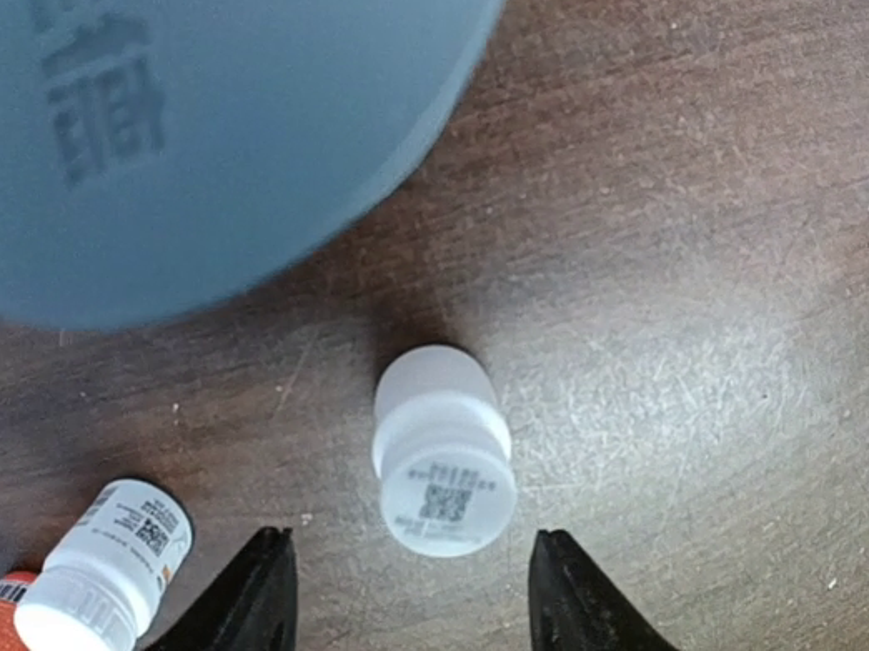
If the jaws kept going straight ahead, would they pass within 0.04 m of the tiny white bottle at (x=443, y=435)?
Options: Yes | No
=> Yes
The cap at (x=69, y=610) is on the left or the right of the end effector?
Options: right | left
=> left
